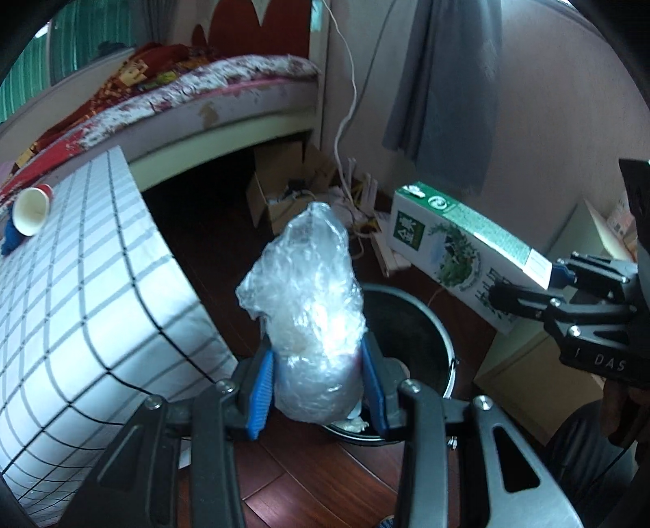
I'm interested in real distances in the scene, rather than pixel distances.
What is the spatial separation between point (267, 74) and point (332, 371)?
840 mm

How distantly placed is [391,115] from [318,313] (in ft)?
1.960

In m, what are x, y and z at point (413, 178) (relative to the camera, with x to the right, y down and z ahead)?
(0.320, -0.329, 0.740)

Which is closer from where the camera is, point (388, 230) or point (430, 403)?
point (430, 403)

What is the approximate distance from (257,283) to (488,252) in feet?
0.444

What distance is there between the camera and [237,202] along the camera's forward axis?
3.054 feet

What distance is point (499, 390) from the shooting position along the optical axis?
1.424ft

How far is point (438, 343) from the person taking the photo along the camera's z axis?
0.334 m

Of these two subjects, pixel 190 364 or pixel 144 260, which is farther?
pixel 190 364

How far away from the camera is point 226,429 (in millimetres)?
58

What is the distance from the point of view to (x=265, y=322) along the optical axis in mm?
102

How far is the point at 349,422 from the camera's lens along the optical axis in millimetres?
415

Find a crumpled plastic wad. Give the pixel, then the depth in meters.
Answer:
(309, 309), 0.101 meters

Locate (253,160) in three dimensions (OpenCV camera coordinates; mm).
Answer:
(-247, -455, 871)

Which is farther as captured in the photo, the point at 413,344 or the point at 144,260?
the point at 413,344

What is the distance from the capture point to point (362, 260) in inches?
29.09

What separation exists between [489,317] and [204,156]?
0.767 metres

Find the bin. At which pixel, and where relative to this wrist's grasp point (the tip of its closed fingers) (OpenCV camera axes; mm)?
(423, 325), offset (167, 42, 232)

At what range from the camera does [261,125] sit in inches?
27.06
